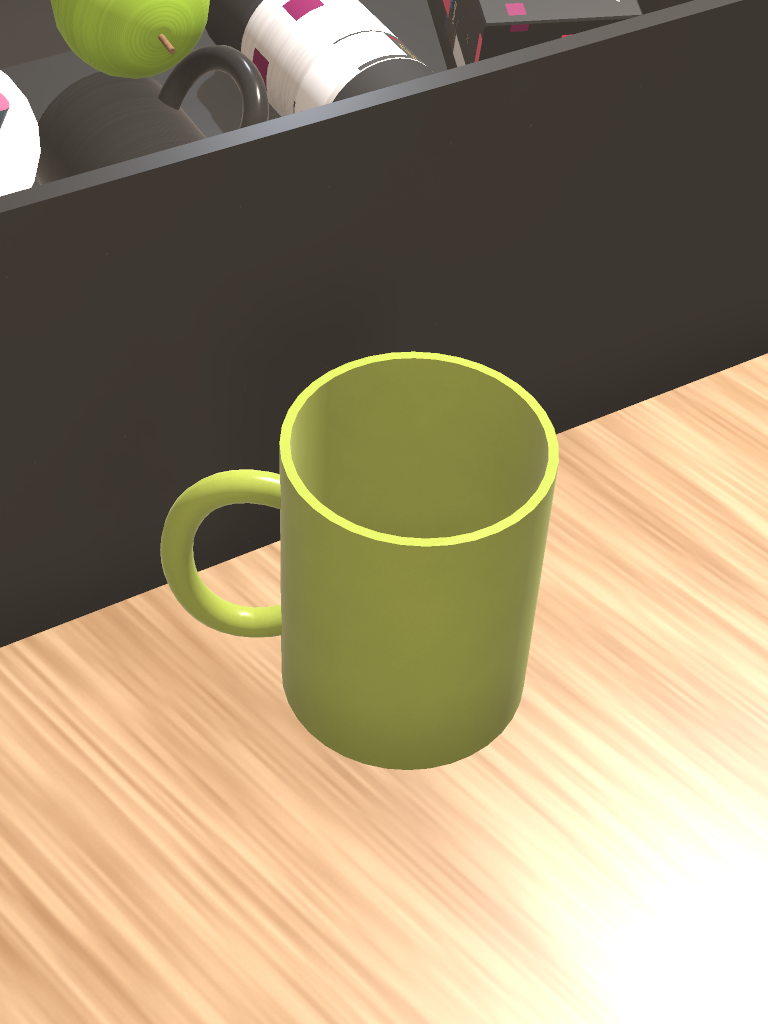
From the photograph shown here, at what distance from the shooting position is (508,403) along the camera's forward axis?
52.1cm

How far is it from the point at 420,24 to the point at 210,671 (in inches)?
16.26

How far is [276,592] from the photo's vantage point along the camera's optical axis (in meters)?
0.595

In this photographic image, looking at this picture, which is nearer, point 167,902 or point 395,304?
point 167,902

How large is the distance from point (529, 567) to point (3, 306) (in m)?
0.167

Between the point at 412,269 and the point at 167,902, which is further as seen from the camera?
the point at 412,269

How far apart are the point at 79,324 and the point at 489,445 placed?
13.2 cm

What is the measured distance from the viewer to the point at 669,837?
532mm

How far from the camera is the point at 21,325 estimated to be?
1.602 feet

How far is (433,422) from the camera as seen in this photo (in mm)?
543

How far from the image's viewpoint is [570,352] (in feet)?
2.055

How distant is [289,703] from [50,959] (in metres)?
0.114

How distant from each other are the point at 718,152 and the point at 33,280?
0.249 meters

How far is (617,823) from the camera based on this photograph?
1.755 feet

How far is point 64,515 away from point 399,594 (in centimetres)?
12.5

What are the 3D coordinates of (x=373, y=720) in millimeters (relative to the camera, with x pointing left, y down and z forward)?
(3, 64, 530)

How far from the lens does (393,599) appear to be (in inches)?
19.18

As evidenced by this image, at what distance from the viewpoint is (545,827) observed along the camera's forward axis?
533 millimetres

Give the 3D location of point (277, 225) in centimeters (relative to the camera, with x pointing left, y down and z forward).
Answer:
(3.2, -8.5, 51.3)

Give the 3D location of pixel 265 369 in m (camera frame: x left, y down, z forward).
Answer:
(0.038, -0.046, 0.551)
